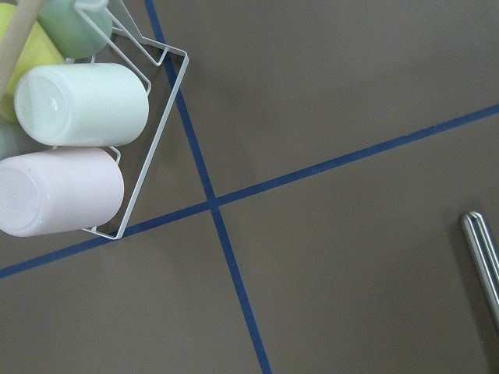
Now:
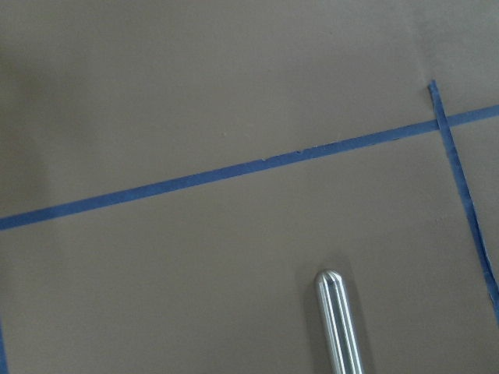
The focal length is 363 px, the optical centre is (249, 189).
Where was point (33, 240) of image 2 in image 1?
[251, 208]
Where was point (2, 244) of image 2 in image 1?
[230, 212]
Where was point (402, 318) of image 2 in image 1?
out of view
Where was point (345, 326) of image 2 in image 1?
[488, 250]
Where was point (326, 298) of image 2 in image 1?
[471, 230]
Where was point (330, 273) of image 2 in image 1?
[472, 213]
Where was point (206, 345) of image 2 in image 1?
[383, 273]
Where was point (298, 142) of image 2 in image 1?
[431, 120]
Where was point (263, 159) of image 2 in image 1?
[407, 135]
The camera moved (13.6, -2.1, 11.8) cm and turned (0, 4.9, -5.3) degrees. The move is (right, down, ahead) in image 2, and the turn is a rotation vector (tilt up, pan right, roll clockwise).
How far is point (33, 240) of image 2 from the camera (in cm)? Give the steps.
Match in image 1: (251, 208)
Lens distortion: small
Corrected for the turn = (251, 208) rotated by (0, -4.9, 5.3) degrees = (218, 207)
Parallax in x = 218 - 33 = 185 px
Pixels from centre = 218 - 249 = -31 px
Depth = (focal length * move right - pixels from centre * move ahead) / parallax = (363 * 13.6 - (-31) * 11.8) / 185 = (4936.8 - (-365.8)) / 185 = 5302.6 / 185 = 28.7 cm
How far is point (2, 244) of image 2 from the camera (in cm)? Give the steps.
Match in image 1: (230, 212)
Lens distortion: small
Corrected for the turn = (230, 212) rotated by (0, -4.9, 5.3) degrees = (197, 209)
Parallax in x = 197 - 2 = 195 px
Pixels from centre = 197 - 249 = -52 px
Depth = (focal length * move right - pixels from centre * move ahead) / parallax = (363 * 13.6 - (-52) * 11.8) / 195 = (4936.8 - (-613.6)) / 195 = 5550.4 / 195 = 28.5 cm
